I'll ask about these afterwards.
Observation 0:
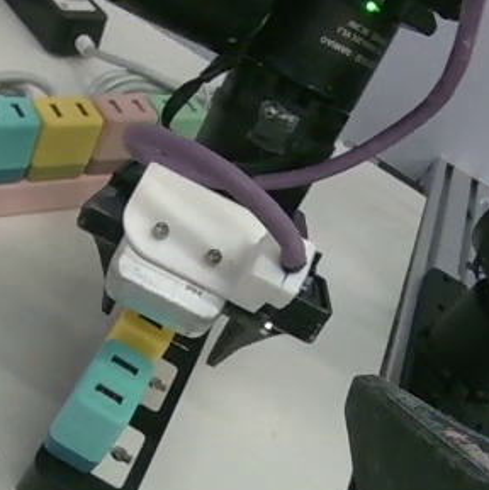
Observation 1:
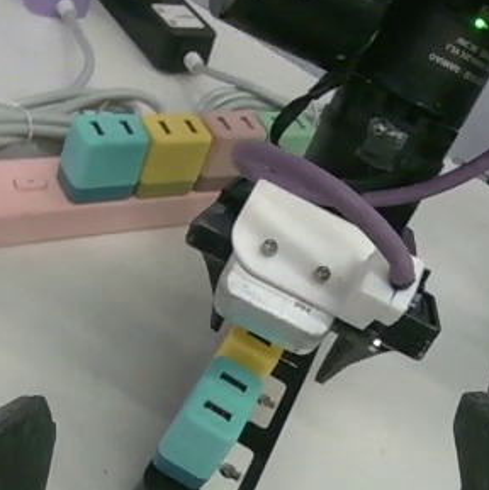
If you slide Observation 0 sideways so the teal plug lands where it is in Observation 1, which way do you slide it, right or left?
right
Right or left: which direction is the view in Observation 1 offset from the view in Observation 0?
left
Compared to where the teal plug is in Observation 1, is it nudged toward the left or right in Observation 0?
left
